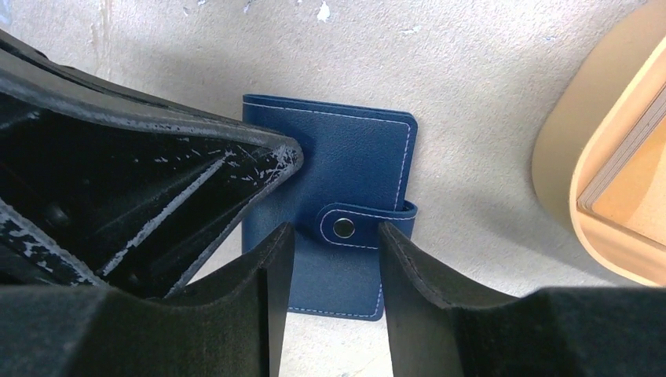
- fingertip plane to the card holder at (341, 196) (metres): 0.013
